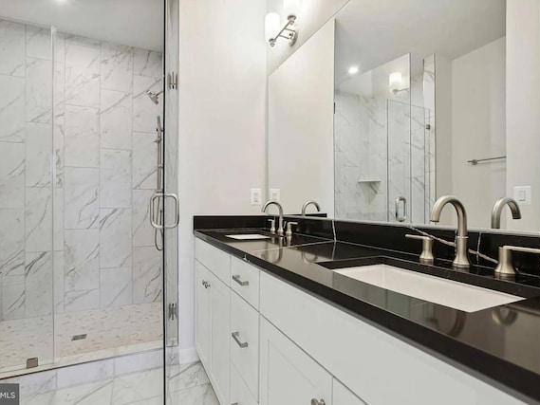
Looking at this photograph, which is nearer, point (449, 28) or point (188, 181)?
point (449, 28)

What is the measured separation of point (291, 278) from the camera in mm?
827

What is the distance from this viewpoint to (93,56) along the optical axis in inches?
109

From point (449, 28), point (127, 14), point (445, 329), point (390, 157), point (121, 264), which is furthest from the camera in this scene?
point (121, 264)

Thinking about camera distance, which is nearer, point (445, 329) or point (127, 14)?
point (445, 329)

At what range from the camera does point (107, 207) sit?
283 centimetres

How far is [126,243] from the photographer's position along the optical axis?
9.56ft

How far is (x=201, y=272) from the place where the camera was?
1864 mm

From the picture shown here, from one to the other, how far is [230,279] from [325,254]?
0.47m

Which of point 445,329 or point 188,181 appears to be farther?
point 188,181

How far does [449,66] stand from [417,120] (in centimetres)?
21

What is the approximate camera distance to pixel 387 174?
140cm

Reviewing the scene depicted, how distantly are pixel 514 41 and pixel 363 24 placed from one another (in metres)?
0.78

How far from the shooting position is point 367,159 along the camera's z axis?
4.92 ft

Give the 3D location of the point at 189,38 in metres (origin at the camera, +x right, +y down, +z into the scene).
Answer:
(-0.57, -1.15, 2.09)

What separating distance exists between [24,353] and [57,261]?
87 centimetres

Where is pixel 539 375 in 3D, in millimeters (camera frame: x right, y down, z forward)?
(286, 184, 335)

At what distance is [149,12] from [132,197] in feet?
5.32

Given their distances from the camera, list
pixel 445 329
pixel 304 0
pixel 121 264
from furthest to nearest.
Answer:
pixel 121 264
pixel 304 0
pixel 445 329

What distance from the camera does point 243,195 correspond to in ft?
7.47

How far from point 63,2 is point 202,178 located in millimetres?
1774

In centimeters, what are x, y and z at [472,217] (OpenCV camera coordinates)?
(68, 5, 105)

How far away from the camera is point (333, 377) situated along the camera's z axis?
66cm
